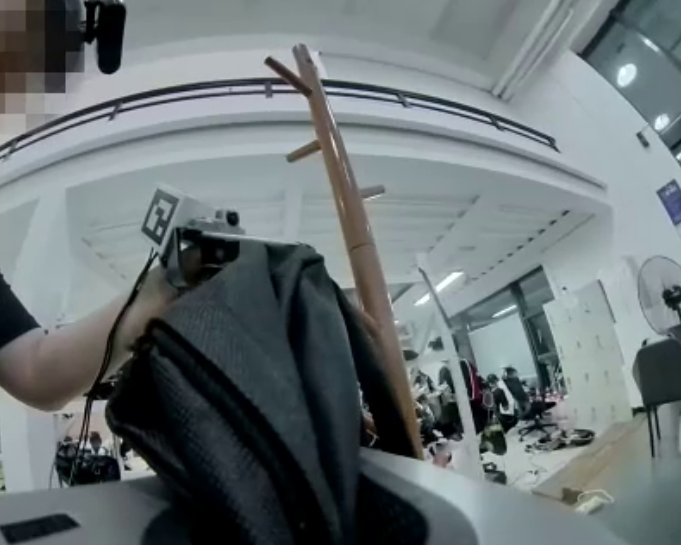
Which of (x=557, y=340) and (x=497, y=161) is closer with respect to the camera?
(x=497, y=161)

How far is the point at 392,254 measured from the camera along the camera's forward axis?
11.301ft

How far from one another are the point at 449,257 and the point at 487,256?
814 mm

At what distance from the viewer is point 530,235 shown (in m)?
3.679

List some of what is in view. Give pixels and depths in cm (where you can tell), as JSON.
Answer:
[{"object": "backpack", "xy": [245, 400]}, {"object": "coat rack", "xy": [357, 225], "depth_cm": 30.1}]

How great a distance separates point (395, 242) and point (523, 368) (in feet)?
11.507

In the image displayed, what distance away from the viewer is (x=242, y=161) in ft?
4.946

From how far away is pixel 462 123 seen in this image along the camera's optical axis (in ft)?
6.530

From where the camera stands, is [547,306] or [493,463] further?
[547,306]

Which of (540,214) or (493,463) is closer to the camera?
(493,463)

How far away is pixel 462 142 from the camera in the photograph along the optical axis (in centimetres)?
201.0

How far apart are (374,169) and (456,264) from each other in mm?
2859

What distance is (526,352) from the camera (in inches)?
159.82

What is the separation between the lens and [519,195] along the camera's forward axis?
2.465m

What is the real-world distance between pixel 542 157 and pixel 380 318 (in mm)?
3065

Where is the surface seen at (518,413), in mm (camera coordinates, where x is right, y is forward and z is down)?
(2755, 3189, 2014)

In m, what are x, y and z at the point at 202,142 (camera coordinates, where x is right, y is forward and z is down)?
(-0.830, 1.453, -0.834)

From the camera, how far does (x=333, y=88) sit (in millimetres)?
2385
